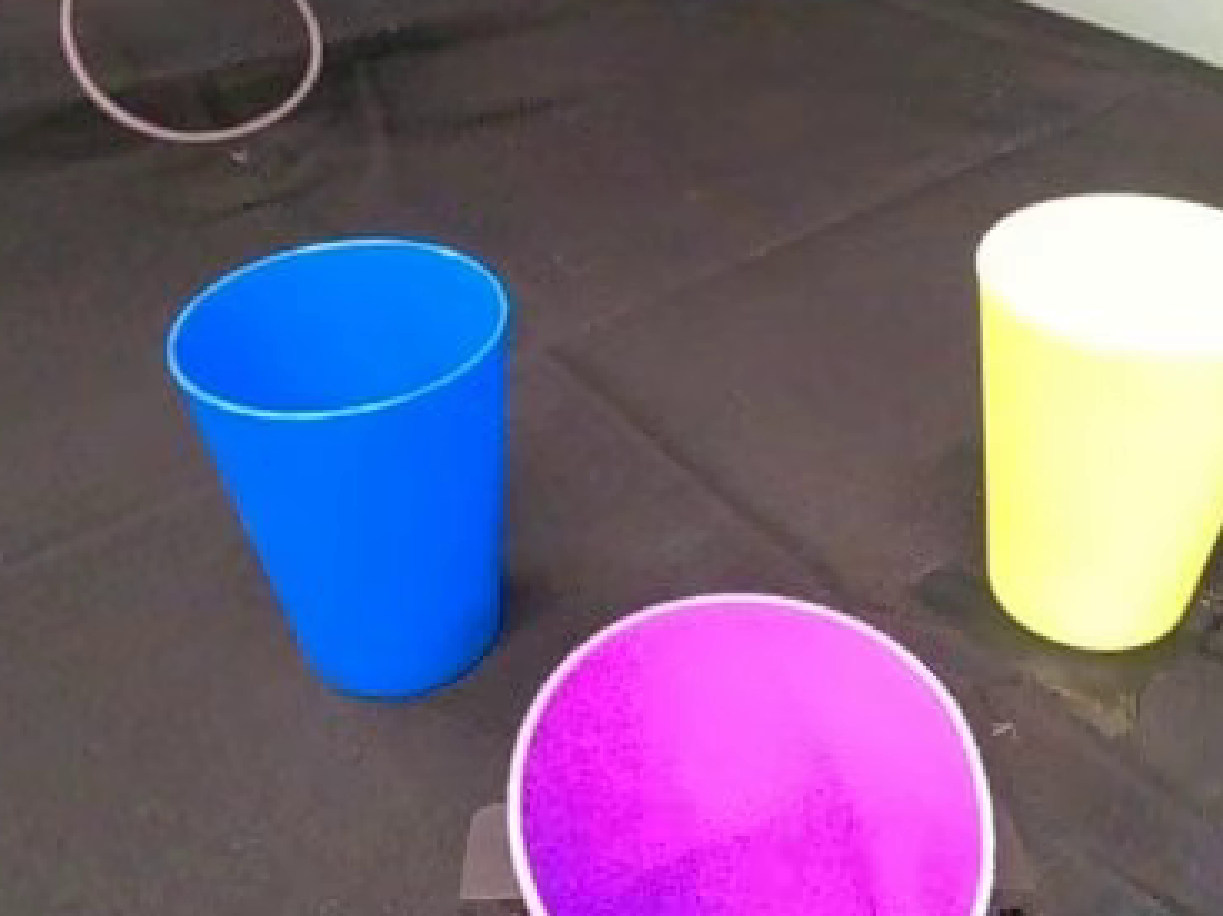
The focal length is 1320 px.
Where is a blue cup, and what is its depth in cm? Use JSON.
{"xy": [334, 368], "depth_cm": 28.4}
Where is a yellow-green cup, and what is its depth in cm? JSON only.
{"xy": [1188, 364], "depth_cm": 22.7}
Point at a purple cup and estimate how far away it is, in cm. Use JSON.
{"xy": [751, 797], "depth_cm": 18.7}
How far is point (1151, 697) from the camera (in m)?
0.274
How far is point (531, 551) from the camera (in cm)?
31.7
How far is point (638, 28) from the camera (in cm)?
59.9
